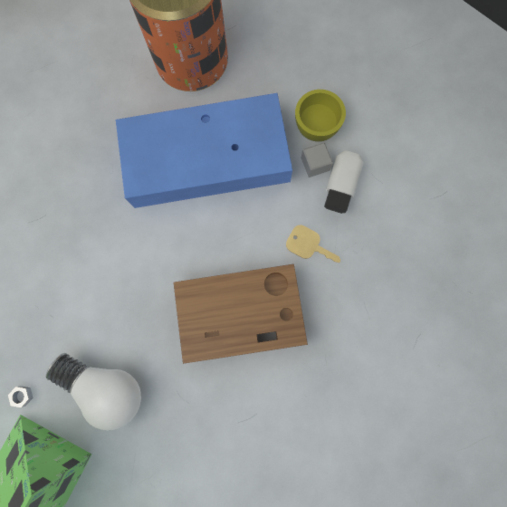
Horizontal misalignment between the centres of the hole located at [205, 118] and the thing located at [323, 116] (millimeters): 108
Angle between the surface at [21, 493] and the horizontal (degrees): 54
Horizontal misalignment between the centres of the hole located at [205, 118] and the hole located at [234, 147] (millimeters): 39
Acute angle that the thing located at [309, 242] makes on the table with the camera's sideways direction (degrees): 29
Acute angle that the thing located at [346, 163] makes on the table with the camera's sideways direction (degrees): 72
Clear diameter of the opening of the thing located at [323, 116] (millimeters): 40
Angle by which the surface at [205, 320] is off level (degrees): 0
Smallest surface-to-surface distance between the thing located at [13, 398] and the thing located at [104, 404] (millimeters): 31
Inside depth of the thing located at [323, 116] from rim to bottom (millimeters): 17
